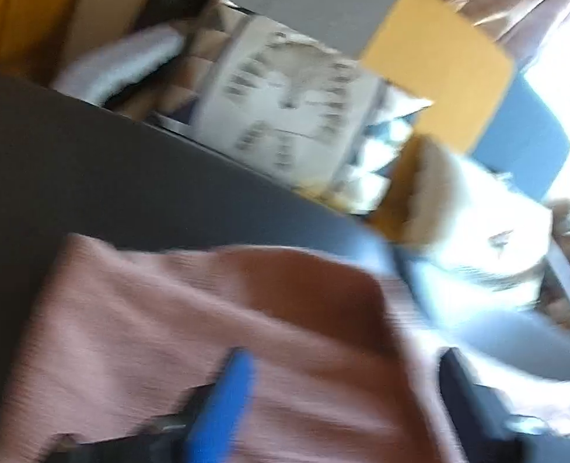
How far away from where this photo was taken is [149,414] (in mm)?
141

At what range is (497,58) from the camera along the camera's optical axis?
74.5 cm

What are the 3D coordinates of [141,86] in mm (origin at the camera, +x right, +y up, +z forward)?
(-334, 332, 728)

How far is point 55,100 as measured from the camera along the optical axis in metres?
0.296

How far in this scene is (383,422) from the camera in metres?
0.182

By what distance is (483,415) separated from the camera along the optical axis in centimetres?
7.1

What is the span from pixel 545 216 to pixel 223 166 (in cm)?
103.4

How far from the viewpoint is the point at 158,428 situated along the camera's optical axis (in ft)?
0.235

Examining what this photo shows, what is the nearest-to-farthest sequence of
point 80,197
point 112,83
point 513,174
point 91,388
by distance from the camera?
point 91,388, point 80,197, point 112,83, point 513,174

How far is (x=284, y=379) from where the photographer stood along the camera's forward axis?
180 millimetres

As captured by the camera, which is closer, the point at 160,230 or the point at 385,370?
the point at 385,370

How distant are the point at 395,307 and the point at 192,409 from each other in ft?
0.584

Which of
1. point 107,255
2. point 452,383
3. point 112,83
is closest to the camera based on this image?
point 452,383

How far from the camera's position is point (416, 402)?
0.629ft

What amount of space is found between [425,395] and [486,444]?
14.2 centimetres

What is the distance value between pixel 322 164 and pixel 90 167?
1.691 ft

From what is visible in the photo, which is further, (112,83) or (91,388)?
(112,83)

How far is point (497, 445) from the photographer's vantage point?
0.061 meters

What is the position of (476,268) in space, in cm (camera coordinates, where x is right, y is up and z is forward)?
(46.0, -8.4, 77.5)

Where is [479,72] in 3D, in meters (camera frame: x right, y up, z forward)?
(0.476, 0.421, 0.756)

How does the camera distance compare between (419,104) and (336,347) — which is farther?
(419,104)

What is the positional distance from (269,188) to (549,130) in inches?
38.21

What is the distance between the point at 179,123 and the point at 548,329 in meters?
0.768
